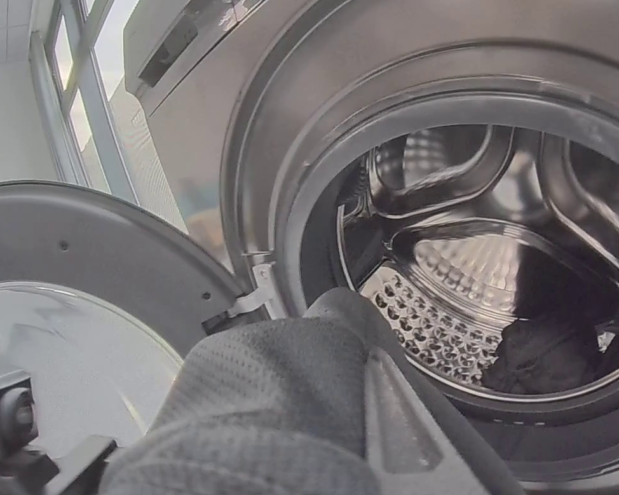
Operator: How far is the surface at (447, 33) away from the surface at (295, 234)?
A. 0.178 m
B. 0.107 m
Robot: A
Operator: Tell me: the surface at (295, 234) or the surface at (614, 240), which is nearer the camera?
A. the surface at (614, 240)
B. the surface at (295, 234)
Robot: B
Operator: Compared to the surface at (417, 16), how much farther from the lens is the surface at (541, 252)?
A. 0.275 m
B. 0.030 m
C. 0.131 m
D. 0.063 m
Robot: A
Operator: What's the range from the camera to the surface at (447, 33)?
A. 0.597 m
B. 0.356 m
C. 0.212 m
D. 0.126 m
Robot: D
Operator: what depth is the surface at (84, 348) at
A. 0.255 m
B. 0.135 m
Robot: A
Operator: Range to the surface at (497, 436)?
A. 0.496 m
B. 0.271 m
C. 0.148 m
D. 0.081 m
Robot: B
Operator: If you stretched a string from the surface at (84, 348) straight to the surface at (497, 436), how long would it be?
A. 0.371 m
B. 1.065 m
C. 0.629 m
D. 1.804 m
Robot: A
